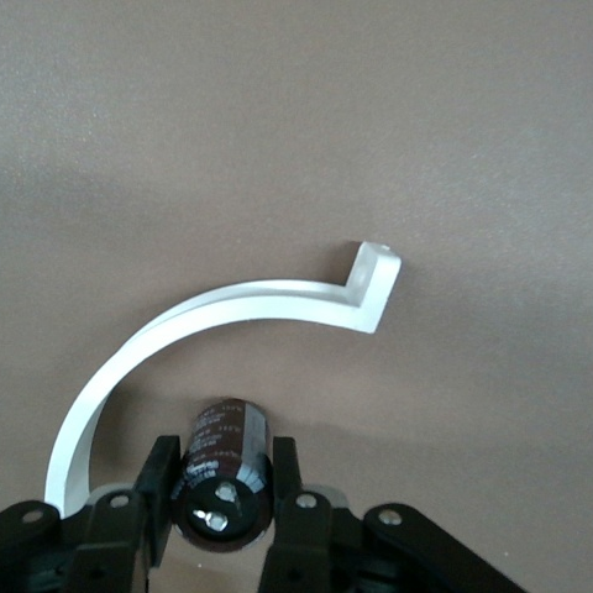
Input: Jaw opening for the capacitor at (221, 497)?
Output: 1.0 in
Input: Give the depth of the capacitor at (221, 497) relative to the camera.
Output: 5.2 in
Input: Give the true size of the capacitor at (221, 497) along its longest axis.
Output: 1.9 in
Input: From the capacitor at (221, 497), how far is the white curved clip at (353, 305)?
Output: 2.6 in
